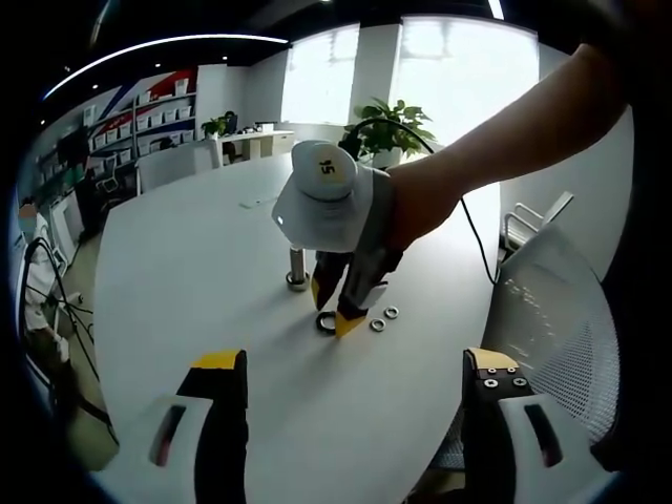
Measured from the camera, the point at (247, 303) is 27.4 centimeters away.
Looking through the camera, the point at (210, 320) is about 23.9 centimeters away.
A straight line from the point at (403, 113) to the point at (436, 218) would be 92.9 centimeters long.
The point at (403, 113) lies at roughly 84.0 centimeters from the camera.
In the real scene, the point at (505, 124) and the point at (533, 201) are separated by 254.7 centimeters, point to point.
